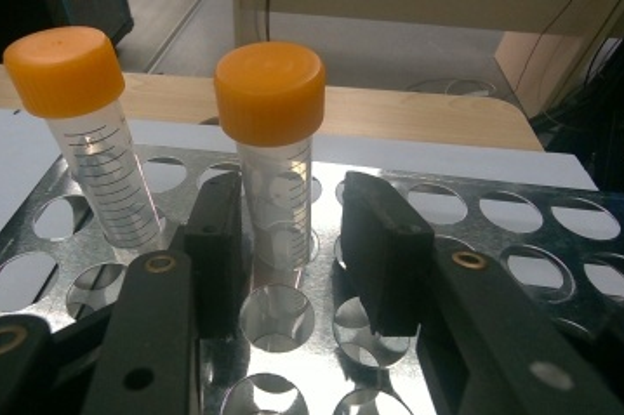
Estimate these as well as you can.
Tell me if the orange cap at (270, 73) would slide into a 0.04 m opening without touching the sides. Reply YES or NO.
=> YES
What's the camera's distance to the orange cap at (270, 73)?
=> ~6.8 cm
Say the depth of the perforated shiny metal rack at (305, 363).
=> ~7.9 cm
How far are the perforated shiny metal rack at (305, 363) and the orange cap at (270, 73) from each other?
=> ~5.8 cm
